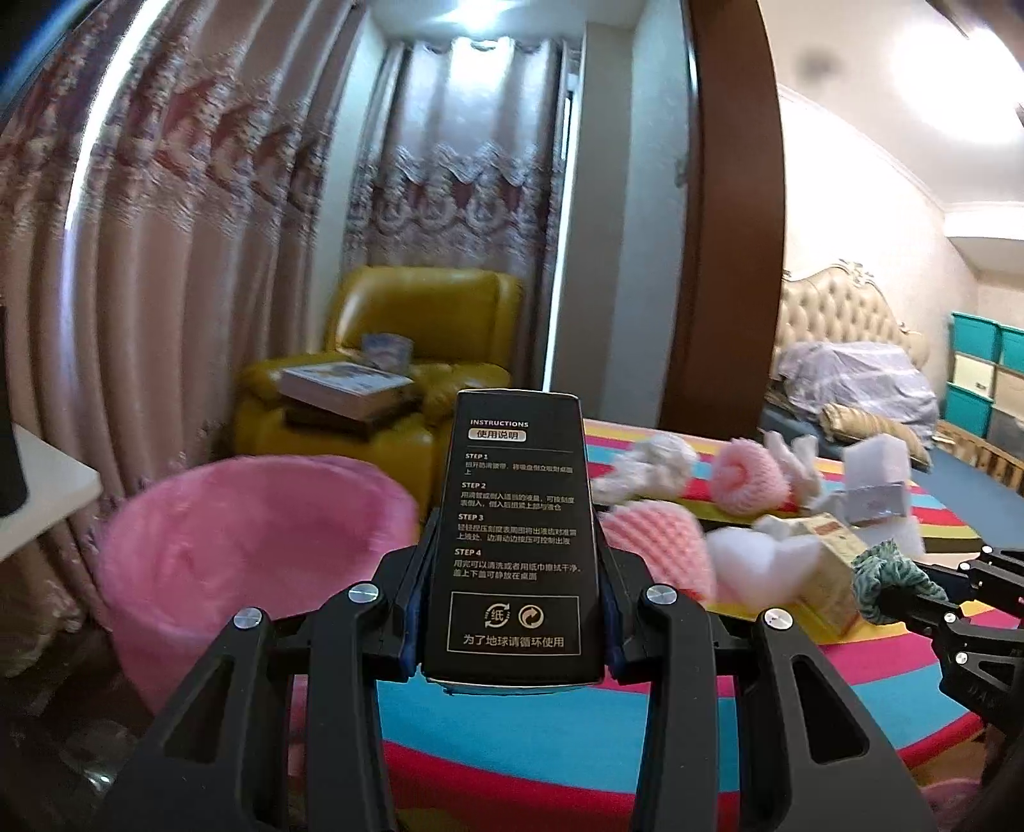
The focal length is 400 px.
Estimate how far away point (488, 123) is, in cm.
155.4
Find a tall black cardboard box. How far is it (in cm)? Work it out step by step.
Position in the image: (514, 537)
Edge pixels: (438, 539), (595, 539)
Apparent size = 595 - 438 = 157 px
Actual size ≈ 3.9 cm
Depth = focal length × actual size / apparent size = 400 × 3.9 / 157 = 9.9 cm
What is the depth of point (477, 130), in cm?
157.1
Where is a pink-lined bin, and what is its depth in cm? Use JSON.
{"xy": [256, 543], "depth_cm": 32.1}
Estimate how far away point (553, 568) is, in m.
0.09
